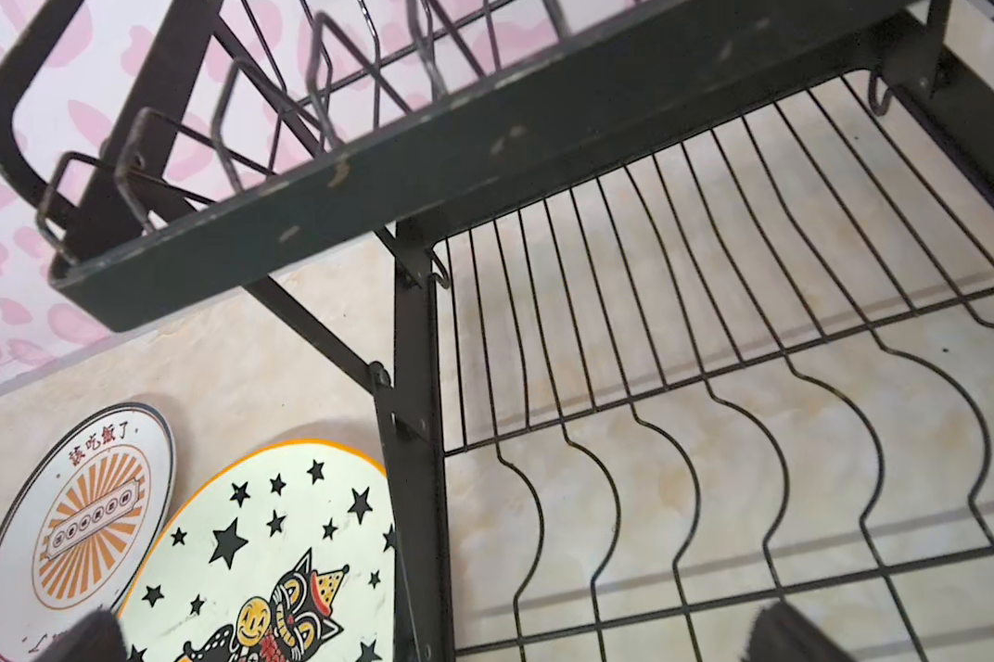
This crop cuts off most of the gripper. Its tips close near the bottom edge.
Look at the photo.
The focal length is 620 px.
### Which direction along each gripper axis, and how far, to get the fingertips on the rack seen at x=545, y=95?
2.0 centimeters right / 6.8 centimeters up / 4.4 centimeters forward

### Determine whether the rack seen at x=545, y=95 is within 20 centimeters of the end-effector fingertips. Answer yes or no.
yes

